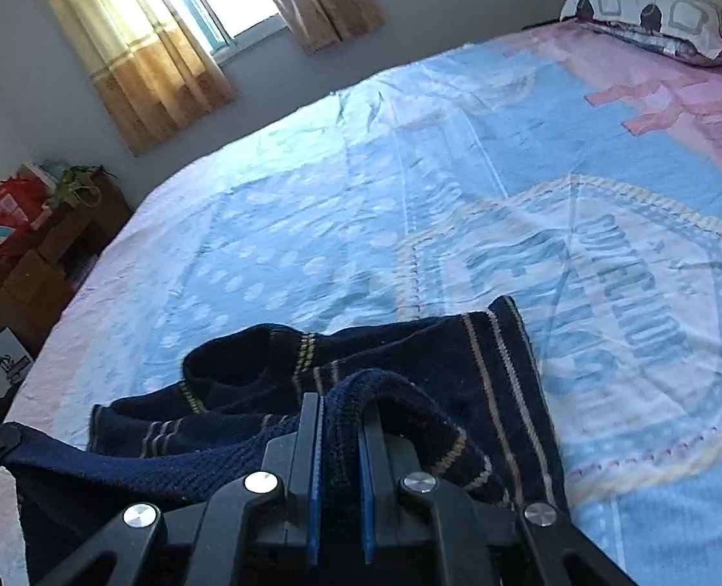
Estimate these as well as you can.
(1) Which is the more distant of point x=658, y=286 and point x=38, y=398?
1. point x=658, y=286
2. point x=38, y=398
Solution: 2
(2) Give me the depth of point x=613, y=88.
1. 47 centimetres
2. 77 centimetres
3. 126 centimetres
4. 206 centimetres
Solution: 1
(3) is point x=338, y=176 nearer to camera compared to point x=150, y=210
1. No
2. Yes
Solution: 2
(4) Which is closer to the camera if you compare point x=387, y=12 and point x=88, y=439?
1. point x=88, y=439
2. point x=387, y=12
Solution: 1
